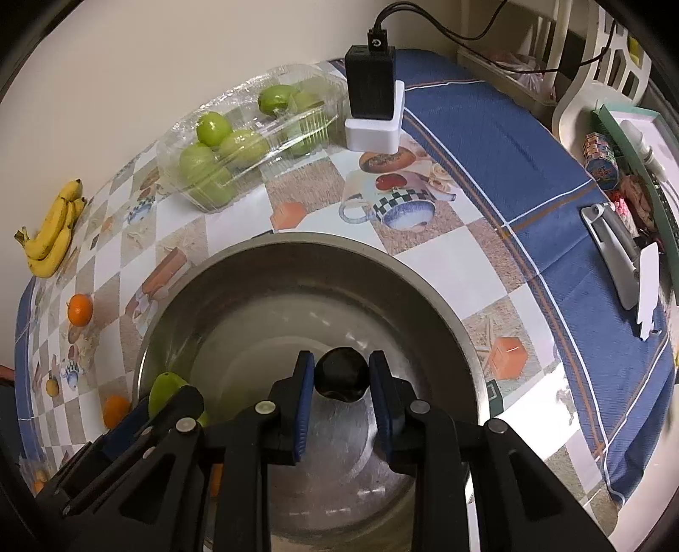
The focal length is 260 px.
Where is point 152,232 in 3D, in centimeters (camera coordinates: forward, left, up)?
(23.1, 20.8, 6.7)

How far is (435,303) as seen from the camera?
13.3cm

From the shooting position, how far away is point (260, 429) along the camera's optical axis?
2.57 inches

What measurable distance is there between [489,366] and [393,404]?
0.346ft

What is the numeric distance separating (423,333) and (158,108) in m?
0.488

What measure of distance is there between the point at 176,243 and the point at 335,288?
17.1 cm

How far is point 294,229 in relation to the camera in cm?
20.0

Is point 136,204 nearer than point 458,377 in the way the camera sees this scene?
No

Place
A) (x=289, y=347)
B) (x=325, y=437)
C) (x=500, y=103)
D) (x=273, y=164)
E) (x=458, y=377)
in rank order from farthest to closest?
(x=500, y=103) > (x=273, y=164) > (x=289, y=347) > (x=325, y=437) > (x=458, y=377)

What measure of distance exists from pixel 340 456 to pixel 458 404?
79mm

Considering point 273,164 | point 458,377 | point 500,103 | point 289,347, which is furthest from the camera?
point 500,103

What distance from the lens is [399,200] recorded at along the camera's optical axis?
7.67 inches

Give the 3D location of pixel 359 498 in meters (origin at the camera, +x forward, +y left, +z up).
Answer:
(0.130, -0.014, -0.134)

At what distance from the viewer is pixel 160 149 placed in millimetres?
202

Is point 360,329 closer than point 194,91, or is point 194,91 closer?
point 360,329

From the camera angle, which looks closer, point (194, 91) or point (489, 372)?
point (489, 372)

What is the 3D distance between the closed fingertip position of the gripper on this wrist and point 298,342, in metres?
0.049

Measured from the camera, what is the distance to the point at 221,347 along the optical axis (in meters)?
0.174

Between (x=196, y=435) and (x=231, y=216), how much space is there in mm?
201

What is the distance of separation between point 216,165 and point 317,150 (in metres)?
0.098

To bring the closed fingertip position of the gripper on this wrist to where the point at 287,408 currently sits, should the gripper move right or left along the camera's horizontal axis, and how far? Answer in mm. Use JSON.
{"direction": "left", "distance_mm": 18}

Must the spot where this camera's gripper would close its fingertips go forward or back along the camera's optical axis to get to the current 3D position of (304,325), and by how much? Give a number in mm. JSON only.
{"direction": "forward", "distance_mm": 43}

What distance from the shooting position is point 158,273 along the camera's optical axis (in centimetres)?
21.0

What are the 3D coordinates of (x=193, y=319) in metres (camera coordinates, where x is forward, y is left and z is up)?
(0.168, 0.106, -0.020)

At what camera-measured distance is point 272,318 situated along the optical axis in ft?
0.580

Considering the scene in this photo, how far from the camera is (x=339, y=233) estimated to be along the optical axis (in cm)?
19.2

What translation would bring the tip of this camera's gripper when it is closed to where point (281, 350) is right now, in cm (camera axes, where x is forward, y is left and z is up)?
(4.0, 3.9, -0.3)
